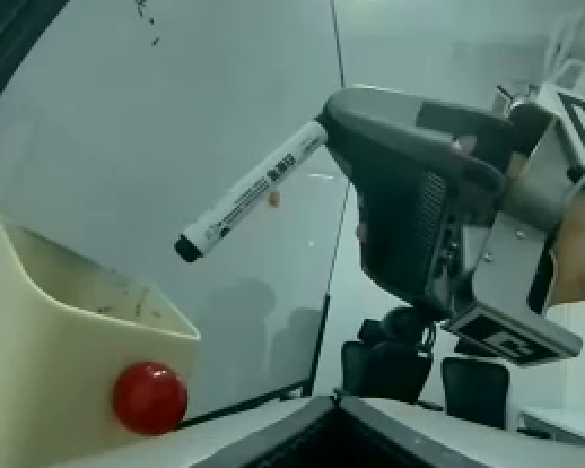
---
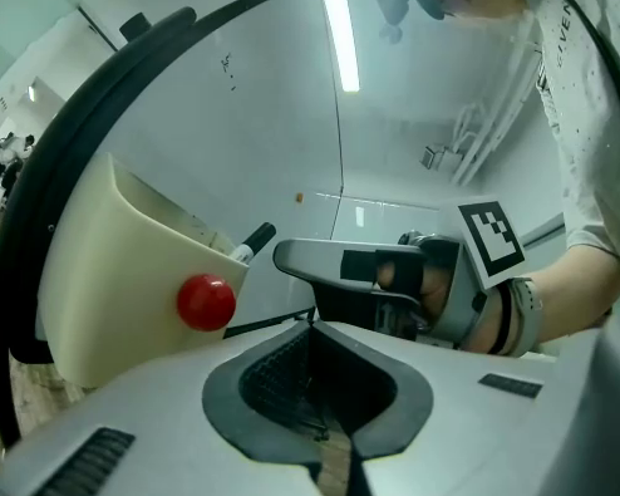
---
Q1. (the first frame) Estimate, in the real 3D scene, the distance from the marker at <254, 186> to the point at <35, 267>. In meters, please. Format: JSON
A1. {"estimate_m": 0.11}

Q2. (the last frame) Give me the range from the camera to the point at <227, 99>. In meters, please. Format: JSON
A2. {"estimate_m": 0.19}

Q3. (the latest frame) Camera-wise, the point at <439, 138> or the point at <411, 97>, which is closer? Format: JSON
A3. {"estimate": "point at <411, 97>"}

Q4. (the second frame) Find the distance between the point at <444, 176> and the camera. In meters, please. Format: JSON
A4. {"estimate_m": 2.49}

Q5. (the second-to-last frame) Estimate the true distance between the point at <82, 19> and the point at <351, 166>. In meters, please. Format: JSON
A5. {"estimate_m": 0.20}

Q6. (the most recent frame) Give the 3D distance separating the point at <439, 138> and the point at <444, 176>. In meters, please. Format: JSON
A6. {"estimate_m": 0.62}

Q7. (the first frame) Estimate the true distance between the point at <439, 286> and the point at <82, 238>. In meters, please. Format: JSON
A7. {"estimate_m": 0.25}

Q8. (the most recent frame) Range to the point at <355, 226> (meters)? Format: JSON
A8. {"estimate_m": 2.68}

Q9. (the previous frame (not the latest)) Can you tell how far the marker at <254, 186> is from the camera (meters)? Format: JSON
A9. {"estimate_m": 0.18}

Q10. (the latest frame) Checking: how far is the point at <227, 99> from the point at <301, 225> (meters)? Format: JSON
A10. {"estimate_m": 0.47}

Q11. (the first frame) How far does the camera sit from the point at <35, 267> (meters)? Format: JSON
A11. {"estimate_m": 0.14}

